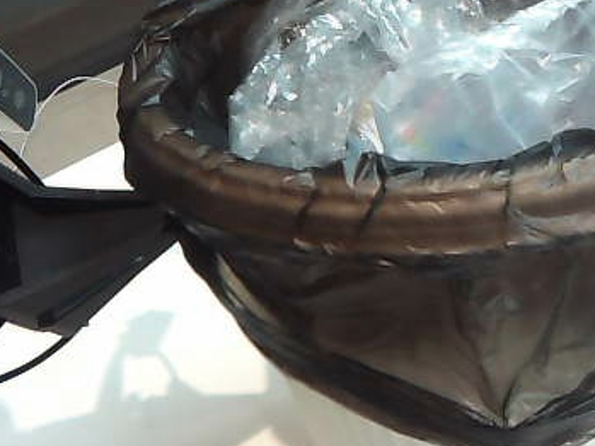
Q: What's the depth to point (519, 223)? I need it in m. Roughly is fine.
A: 0.18 m
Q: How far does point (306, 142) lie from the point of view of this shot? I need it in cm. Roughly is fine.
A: 23 cm
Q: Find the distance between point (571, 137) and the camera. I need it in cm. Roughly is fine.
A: 20 cm
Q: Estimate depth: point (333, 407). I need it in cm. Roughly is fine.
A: 30 cm
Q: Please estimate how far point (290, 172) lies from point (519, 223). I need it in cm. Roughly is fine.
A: 6 cm
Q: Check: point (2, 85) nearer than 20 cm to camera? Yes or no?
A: no
